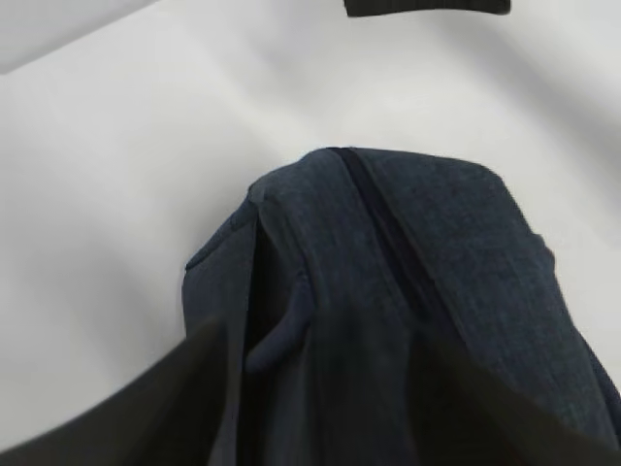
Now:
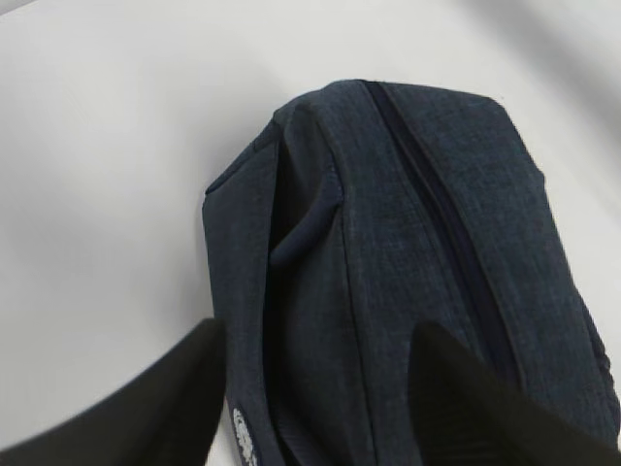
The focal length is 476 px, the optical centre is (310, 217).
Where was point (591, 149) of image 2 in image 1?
[604, 191]
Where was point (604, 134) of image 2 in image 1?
[616, 174]
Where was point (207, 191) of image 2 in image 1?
[187, 267]
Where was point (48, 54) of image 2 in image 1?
[24, 130]
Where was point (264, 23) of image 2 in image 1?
[248, 83]
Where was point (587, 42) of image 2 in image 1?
[589, 78]
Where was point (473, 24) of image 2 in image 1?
[466, 69]
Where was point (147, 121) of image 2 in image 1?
[128, 193]
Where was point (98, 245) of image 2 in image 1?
[74, 331]
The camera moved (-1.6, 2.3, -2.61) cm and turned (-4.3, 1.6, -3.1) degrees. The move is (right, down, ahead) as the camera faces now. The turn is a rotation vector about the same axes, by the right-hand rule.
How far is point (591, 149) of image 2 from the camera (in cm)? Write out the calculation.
Same point in image 1: (604, 191)
Lens distortion: small
Corrected for the turn = (604, 191) rotated by (4.3, -1.6, 3.1) degrees = (589, 171)
Shift in y = 171 − 149 = 22 px
Pixels from centre = 171 − 217 = -46 px
Depth = (focal length × move down − pixels from centre × move ahead) / shift = (476 × 2.3 − (-46) × (-2.61)) / 22 = (1094.8 − 120.06) / 22 = 974.74 / 22 = 44.3 cm
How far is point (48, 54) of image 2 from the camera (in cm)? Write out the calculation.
Same point in image 1: (24, 130)
Lens distortion: small
Corrected for the turn = (24, 130) rotated by (4.3, -1.6, 3.1) degrees = (6, 74)
Shift in x = 6 − 48 = -42 px
Pixels from centre = 6 − 310 = -304 px
Depth = (focal length × move right − pixels from centre × move ahead) / shift = (476 × (-1.6) − (-304) × (-2.61)) / (-42) = (-761.6 − 793.44) / (-42) = -1555.04 / (-42) = 37.0 cm
